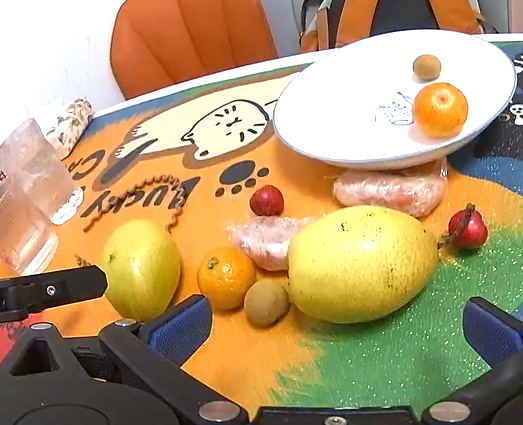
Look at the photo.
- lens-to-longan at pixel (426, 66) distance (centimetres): 32.3
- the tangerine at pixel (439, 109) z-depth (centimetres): 25.4
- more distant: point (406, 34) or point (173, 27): point (173, 27)
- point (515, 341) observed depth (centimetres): 8.2
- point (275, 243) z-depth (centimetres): 25.1
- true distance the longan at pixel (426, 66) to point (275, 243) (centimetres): 22.3
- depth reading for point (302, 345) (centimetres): 22.0
